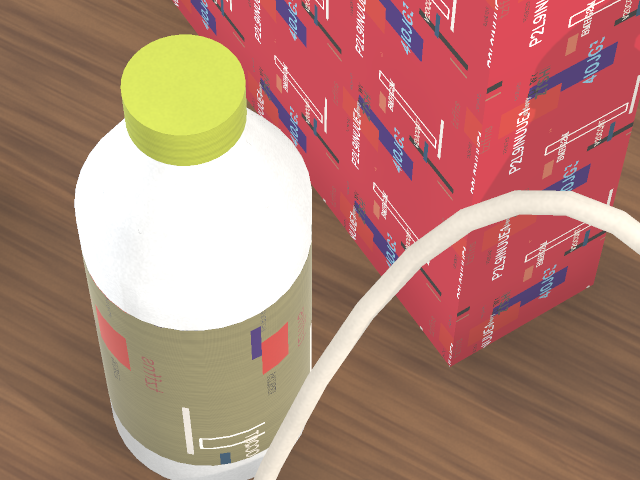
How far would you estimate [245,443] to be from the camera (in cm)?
57.0

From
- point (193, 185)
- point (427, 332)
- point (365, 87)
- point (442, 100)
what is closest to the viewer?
point (193, 185)

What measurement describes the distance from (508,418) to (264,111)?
135mm

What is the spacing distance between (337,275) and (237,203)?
14.9 centimetres

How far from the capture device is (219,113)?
1.519 ft

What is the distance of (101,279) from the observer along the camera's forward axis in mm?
507

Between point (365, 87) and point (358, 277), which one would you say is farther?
point (358, 277)

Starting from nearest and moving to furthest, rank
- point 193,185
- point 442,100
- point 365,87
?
point 193,185
point 442,100
point 365,87

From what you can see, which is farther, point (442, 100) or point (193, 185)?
point (442, 100)

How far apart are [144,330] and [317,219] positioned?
0.458 feet

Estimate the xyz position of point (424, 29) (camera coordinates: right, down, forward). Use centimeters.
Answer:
(2.7, -5.4, 50.3)

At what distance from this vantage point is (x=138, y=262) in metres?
0.492

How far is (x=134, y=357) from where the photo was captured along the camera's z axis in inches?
20.91

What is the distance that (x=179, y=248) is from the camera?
486mm

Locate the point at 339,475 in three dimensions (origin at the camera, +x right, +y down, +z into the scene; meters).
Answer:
(0.006, 0.072, 0.593)

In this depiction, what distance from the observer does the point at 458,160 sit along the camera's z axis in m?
0.525

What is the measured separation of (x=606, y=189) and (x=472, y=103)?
3.64 inches

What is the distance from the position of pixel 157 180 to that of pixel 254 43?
0.160 metres

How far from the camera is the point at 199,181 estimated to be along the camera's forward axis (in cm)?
47.8

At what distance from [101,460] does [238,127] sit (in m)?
0.163

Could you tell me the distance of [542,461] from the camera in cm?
59.6

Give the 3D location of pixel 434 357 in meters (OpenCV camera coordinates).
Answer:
(0.036, 0.037, 0.615)
